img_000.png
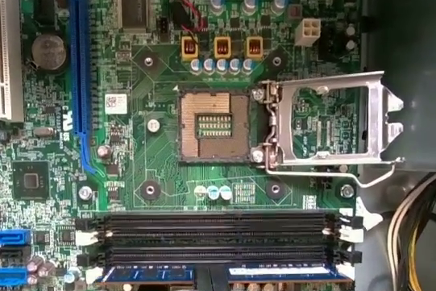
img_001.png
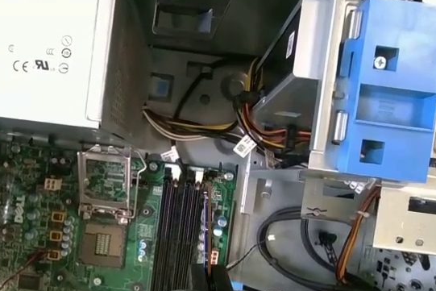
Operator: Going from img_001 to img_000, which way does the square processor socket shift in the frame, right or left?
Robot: right
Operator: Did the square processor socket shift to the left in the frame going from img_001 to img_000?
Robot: no
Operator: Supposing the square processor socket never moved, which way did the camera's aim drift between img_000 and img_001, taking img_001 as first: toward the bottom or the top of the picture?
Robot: the bottom
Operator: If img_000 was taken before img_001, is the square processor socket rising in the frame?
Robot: no
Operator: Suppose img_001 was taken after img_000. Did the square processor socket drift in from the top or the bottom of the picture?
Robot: the top
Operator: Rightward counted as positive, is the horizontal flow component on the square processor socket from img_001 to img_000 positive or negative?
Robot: positive
